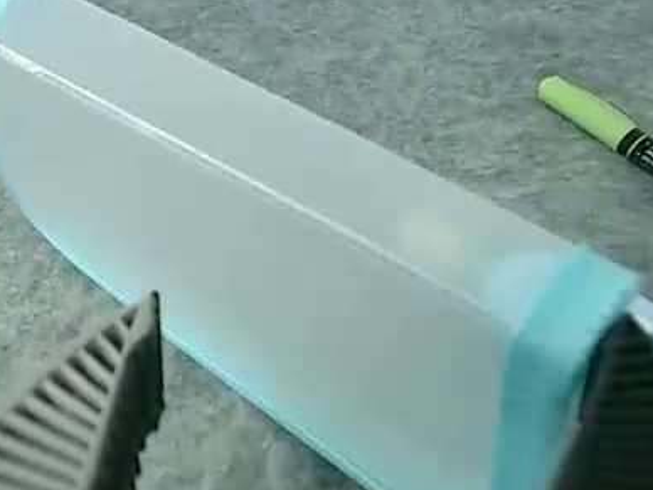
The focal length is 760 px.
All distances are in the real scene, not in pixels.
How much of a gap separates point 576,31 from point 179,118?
202mm

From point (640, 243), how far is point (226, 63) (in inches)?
6.46

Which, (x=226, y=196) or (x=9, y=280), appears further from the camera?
(x=9, y=280)

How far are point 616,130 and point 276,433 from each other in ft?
0.494

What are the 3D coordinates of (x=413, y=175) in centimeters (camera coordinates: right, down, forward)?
(1.6, -1.3, 14.1)

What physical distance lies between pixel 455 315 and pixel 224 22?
22.4cm

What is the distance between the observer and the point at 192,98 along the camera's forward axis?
154 millimetres

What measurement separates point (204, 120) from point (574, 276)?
74 mm

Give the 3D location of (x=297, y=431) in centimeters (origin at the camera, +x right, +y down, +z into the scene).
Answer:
(-0.8, 5.0, 21.0)

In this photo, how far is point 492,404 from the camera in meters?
0.140

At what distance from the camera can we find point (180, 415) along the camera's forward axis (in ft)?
0.744

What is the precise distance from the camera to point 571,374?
121 mm

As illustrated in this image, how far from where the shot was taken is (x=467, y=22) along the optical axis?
0.999 ft

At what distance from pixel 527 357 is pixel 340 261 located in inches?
1.40

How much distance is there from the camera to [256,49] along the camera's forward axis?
0.305 m

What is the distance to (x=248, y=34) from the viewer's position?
0.311 meters

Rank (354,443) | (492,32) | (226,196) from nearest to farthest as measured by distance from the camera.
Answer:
(226,196)
(354,443)
(492,32)

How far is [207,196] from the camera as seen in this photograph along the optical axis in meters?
0.154

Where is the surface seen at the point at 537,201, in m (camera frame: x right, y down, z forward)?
(0.069, -0.015, 0.258)

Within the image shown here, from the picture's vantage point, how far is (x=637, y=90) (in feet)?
0.922

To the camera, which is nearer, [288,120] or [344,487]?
[288,120]

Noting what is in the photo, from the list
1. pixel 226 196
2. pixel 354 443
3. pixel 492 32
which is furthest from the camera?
pixel 492 32

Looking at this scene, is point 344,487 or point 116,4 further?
point 116,4
